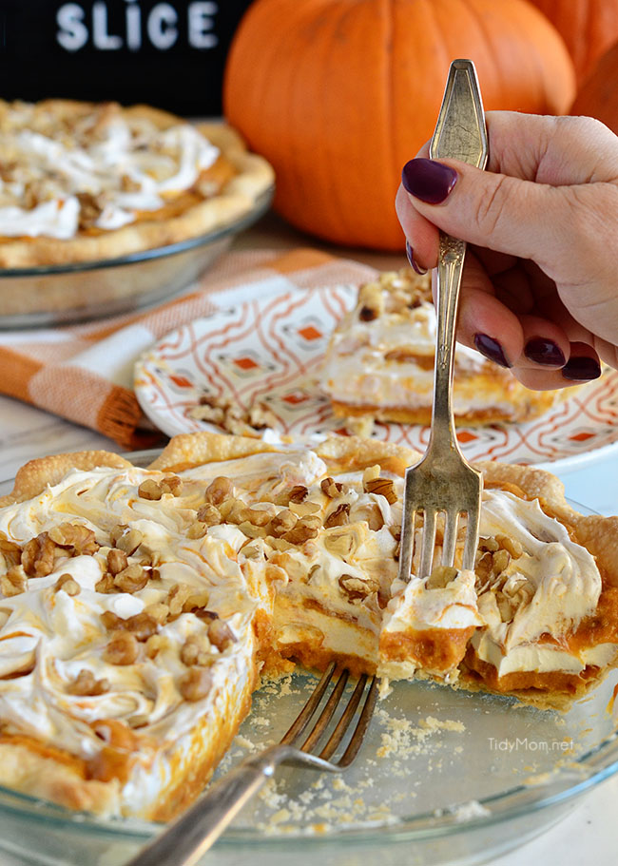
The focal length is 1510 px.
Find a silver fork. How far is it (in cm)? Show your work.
Pixel: (445, 452)
Edges: (426, 573), (464, 60)
Apparent size = sqrt((464 - 426)^2 + (573 - 60)^2) = 514 px
Actual size: about 17.0 cm
Depth = focal length * actual size / apparent size = 1510 * 17.0 / 514 = 49.9 cm
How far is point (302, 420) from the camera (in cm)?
70.9
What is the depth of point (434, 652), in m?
0.482
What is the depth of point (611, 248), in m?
0.485
